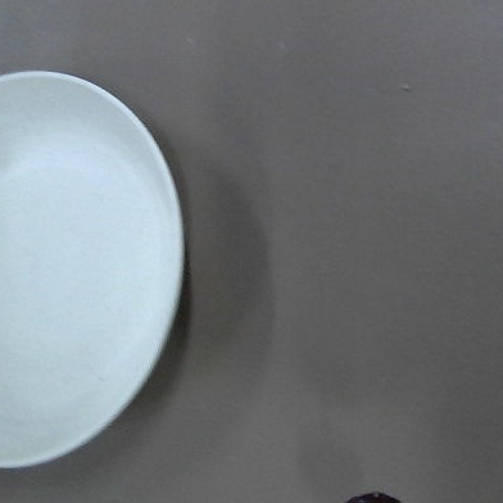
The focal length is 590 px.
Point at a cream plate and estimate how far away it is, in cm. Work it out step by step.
Location: (34, 236)
Edge pixels: (34, 72), (34, 463)
Size in pixels = 463 − 72 = 391 px
Physical size ≈ 19.7 cm
Depth = focal length × physical size ÷ size in pixels = 590 × 19.7 ÷ 391 = 29.7 cm
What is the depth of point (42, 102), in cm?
31.8
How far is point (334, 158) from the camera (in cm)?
28.5
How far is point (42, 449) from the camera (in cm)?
28.4
